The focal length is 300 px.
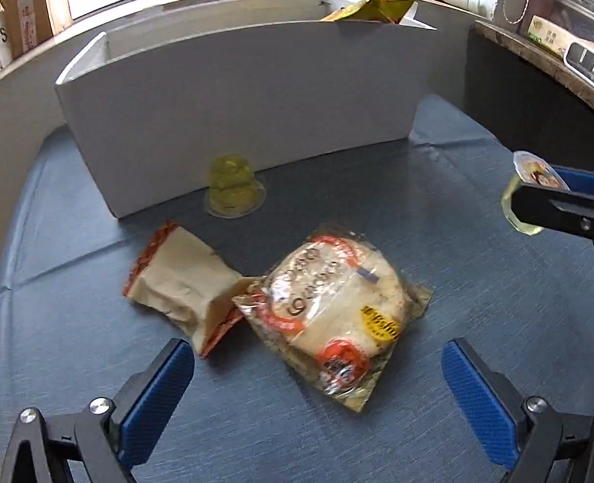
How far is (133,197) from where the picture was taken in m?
0.205

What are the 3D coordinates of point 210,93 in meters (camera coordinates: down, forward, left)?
(-0.096, 0.173, 0.057)

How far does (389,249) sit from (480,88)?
2.400ft

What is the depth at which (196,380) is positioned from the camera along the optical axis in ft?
0.472

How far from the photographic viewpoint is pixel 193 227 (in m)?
0.207

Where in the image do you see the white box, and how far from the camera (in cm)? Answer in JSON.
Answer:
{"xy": [237, 110], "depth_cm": 19.2}

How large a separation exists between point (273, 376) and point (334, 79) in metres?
0.203

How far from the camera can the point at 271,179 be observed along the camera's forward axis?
0.238 m

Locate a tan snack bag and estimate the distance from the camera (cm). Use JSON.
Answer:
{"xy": [183, 282], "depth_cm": 15.9}

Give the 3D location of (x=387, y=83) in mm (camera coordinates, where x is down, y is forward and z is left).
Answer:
(-134, 220, -73)

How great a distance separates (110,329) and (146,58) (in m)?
0.164

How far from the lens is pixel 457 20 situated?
0.444 metres

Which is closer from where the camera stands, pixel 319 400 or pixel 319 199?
pixel 319 400

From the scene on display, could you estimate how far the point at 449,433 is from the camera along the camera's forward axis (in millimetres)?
123

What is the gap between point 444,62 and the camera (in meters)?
0.527

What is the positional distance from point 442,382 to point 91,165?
261mm

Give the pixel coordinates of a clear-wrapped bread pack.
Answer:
[335, 302]

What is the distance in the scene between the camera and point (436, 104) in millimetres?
343

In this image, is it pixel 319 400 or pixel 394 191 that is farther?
pixel 394 191

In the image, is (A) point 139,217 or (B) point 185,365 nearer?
(B) point 185,365
